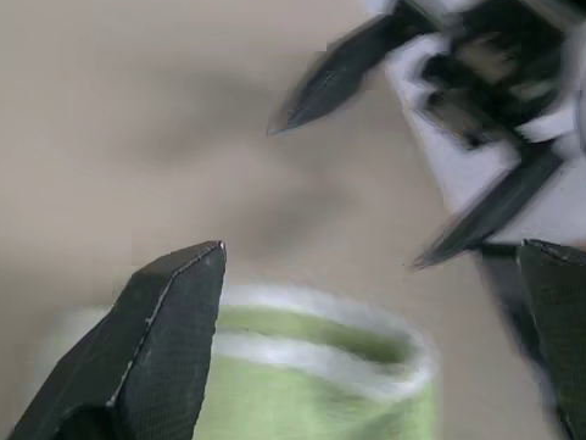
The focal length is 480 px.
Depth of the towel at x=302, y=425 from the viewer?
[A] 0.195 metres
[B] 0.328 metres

A

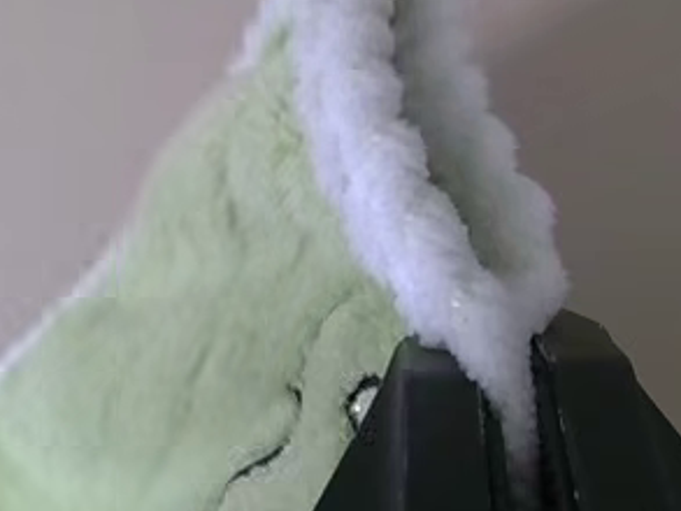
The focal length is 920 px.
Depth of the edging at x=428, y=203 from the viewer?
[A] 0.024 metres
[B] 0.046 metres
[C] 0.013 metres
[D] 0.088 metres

D

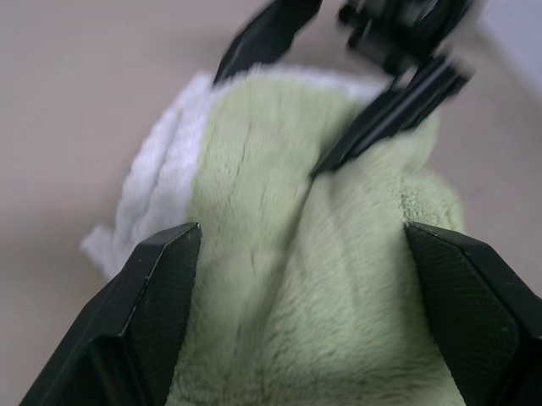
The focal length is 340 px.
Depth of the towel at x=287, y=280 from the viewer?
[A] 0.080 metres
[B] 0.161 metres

A

